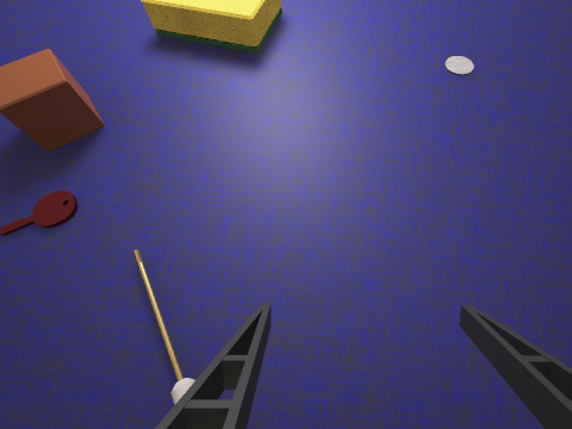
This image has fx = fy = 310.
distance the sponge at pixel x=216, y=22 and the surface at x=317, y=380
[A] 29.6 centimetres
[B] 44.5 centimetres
[A] 29.6 centimetres
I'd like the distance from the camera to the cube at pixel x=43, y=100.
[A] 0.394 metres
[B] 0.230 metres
[B] 0.230 metres
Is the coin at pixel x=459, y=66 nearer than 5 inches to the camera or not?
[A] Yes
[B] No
[B] No
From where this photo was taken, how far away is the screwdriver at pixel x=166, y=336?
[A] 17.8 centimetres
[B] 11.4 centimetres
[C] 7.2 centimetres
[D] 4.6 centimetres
[A] 17.8 centimetres
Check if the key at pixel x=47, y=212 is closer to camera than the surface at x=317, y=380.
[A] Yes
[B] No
[B] No
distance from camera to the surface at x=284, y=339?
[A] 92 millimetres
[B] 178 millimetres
[B] 178 millimetres
